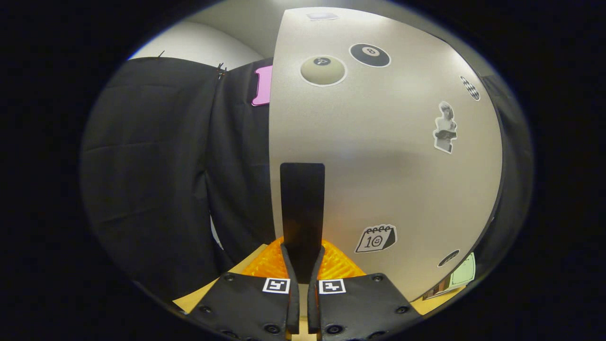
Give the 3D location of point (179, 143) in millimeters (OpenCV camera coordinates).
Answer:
(-776, -214, 686)

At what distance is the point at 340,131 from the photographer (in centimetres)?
13.3

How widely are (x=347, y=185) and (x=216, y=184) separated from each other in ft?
3.436

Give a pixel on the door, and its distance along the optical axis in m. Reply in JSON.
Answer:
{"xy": [387, 156], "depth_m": 0.131}

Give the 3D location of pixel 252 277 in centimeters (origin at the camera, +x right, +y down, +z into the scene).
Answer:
(-2.9, 6.6, 6.2)

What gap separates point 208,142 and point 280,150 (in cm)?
103.1

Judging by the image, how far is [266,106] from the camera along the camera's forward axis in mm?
820

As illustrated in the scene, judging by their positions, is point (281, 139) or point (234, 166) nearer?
point (281, 139)

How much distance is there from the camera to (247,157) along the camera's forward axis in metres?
0.885

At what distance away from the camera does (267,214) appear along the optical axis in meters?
0.940

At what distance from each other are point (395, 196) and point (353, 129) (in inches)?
3.52

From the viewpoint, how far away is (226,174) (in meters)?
0.923

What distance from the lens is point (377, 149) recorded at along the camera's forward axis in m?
0.132

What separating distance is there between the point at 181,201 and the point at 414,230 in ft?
3.547

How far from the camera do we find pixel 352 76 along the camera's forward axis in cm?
12.1

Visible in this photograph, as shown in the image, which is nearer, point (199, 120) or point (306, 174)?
point (306, 174)

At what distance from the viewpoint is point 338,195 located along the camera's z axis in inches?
5.58

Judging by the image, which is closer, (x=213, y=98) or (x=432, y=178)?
(x=432, y=178)
